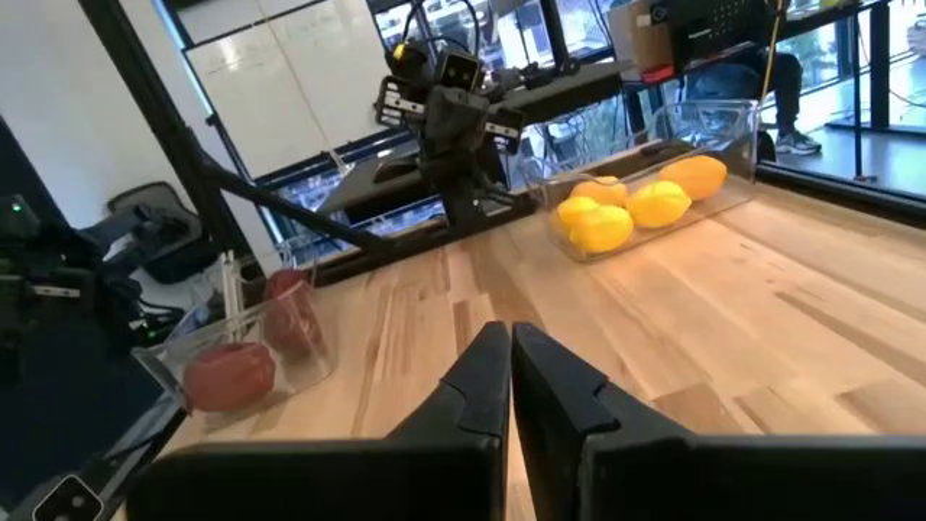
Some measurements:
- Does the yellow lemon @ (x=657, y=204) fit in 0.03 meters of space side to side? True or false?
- False
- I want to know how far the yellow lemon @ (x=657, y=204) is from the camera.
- 532 millimeters
